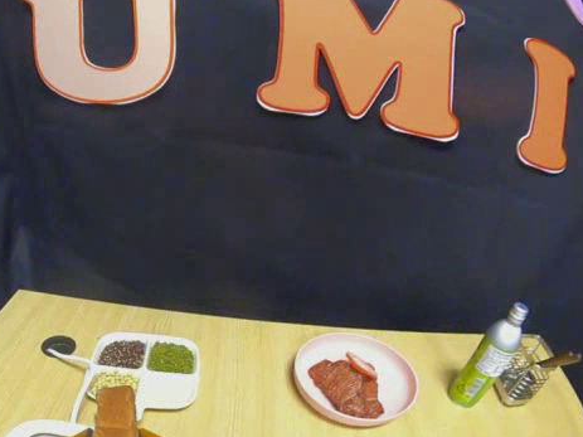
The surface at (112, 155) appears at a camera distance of 0.716 m.
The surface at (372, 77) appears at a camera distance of 0.661 m.
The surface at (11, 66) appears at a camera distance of 0.641 m.
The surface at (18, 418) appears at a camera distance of 0.355 m.
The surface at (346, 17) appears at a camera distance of 0.619 m.
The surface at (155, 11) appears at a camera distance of 0.610 m.
